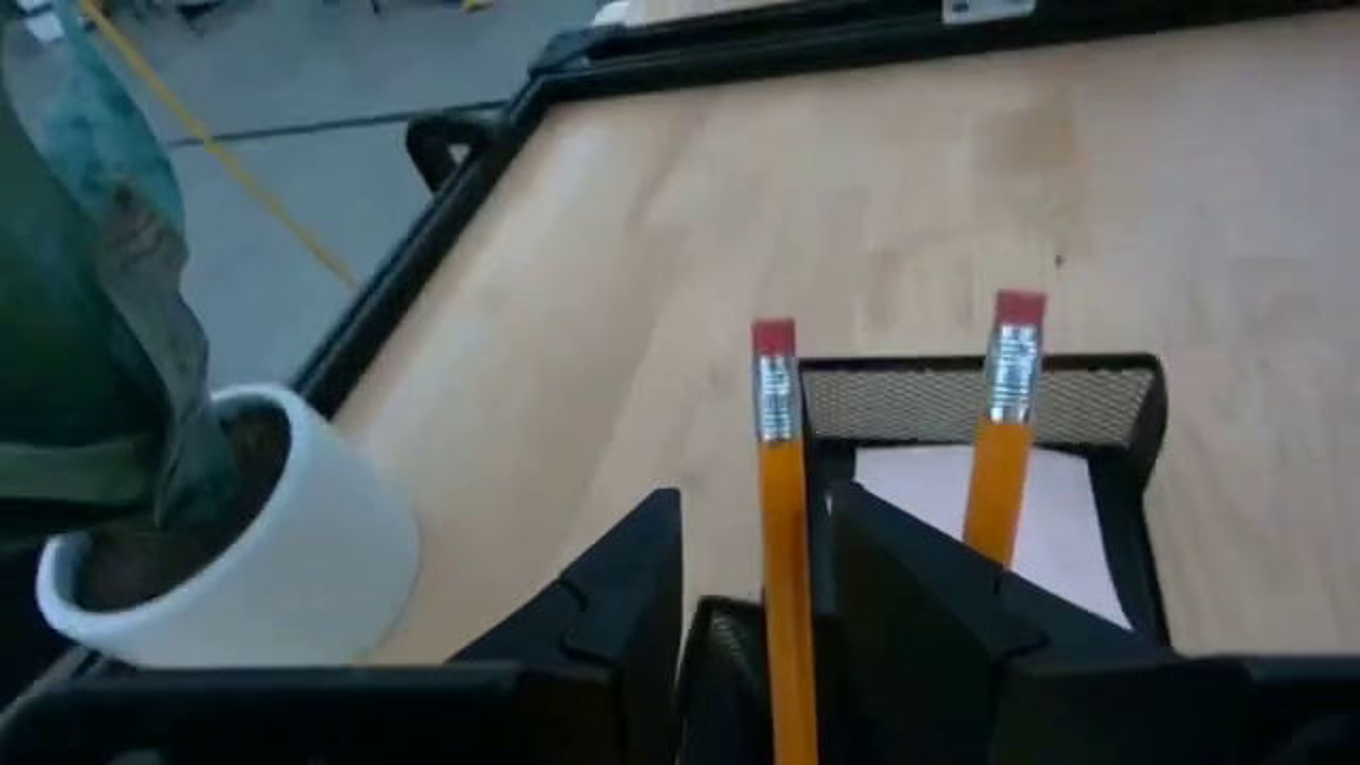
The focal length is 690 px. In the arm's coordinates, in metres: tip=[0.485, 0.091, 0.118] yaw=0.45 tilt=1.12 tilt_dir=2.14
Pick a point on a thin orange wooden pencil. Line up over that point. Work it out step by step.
Thin orange wooden pencil: pixel (776, 530)
Spot straight below the gripper: (754, 526)
Gap right in the picture ≈ 0.003 m
Gap up in the picture ≈ 0.000 m
Picture right, in the arm's axes = (cos(yaw), sin(yaw)) = (cos(0.45), sin(0.45)) = (0.900, 0.435)
Picture up, in the arm's axes = (-sin(yaw), cos(yaw)) = (-0.435, 0.900)
Move = gap right × picture right + gap up × picture up = 0.003 × (0.900, 0.435) + 0.000 × (-0.435, 0.900) = (0.003, 0.001) m
Goal = tip + move = (0.485, 0.091) + (0.003, 0.001) = (0.488, 0.092) m
Distance to move = √(0.003² + 0.001²) = 0.003 m
Lined up before the move (within 0.02 m)? 0.003 < 0.02, so yes
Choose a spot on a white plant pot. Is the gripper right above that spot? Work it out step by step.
White plant pot: pixel (234, 540)
Spot straight below the gripper: (754, 526)
Gap right in the picture ≈ -0.172 m
Gap up in the picture ≈ 0.052 m (as if seen from straight overhead; perspective puts the point's pixel below the landing spot)
Picture right, in the arm's axes = (cos(yaw), sin(yaw)) = (cos(0.45), sin(0.45)) = (0.900, 0.435)
Picture up, in the arm's axes = (-sin(yaw), cos(yaw)) = (-0.435, 0.900)
Move = gap right × picture right + gap up × picture up = -0.172 × (0.900, 0.435) + 0.052 × (-0.435, 0.900) = (-0.177, -0.028) m
Goal = tip + move = (0.485, 0.091) + (-0.177, -0.028) = (0.308, 0.063) m
Distance to move = √((-0.177)² + (-0.028)²) = 0.179 m
Lined up (within 0.02 m)? 0.179 ≥ 0.02, so no
